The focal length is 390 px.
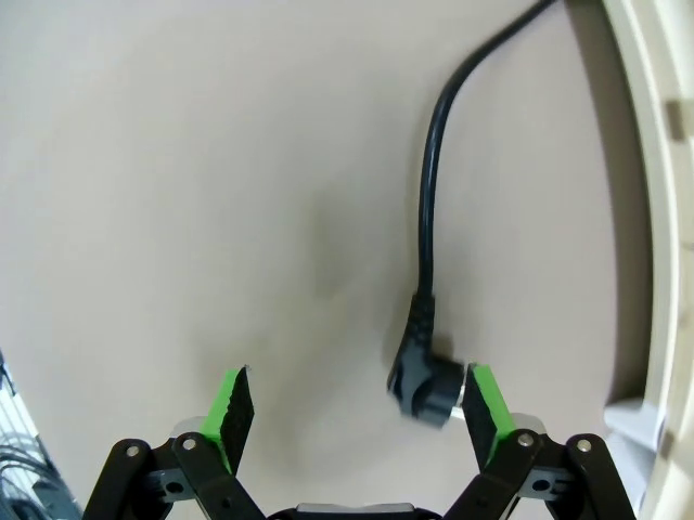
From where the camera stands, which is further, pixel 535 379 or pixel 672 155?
pixel 535 379

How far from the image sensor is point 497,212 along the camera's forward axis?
0.19m

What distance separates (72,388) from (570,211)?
316 mm

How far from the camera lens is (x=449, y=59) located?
177mm

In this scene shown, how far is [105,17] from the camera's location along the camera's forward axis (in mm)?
158

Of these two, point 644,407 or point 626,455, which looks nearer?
point 644,407

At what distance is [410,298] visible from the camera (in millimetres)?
197

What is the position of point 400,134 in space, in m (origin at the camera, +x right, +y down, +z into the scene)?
(0.026, -0.065, 0.183)

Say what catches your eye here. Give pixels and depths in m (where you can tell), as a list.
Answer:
- plug (425, 379): 0.179 m
- cord (428, 195)

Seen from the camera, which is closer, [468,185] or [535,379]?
[468,185]

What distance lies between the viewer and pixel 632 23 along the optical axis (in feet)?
0.41

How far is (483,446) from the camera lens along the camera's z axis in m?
0.11

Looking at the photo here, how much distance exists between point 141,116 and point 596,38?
267mm

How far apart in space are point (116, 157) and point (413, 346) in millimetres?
178

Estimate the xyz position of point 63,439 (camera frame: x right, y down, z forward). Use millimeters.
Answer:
(-195, 117, 199)

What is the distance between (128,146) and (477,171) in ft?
0.59

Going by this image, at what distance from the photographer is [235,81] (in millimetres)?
173

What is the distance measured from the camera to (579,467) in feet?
0.26
